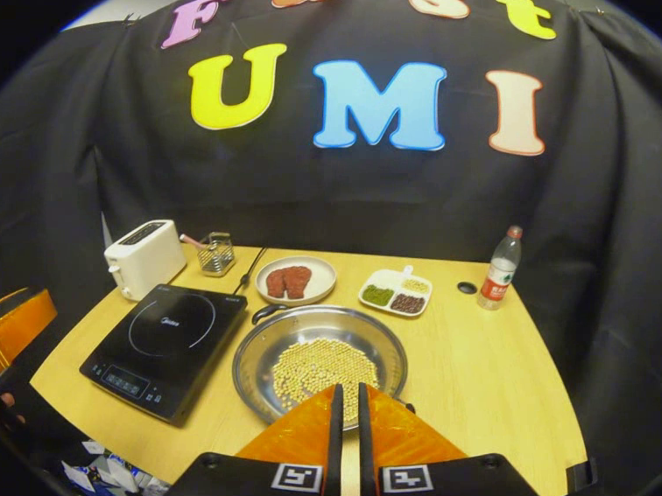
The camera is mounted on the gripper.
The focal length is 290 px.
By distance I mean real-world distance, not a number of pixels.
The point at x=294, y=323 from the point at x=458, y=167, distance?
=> About 60.6 cm apart.
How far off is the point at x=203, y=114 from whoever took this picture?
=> Maybe 68.7 cm.
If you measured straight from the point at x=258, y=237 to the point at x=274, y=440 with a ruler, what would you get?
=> About 85.6 cm, straight-line.
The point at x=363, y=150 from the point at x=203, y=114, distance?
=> About 49.3 cm.
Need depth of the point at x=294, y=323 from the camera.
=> 50.1 cm.
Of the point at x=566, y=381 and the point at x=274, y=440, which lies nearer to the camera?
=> Closer: the point at x=274, y=440
